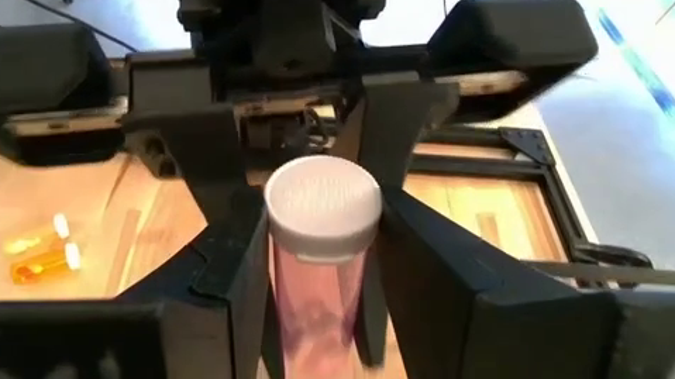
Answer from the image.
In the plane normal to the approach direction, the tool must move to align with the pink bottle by 0.1 cm left and 0.6 cm up.
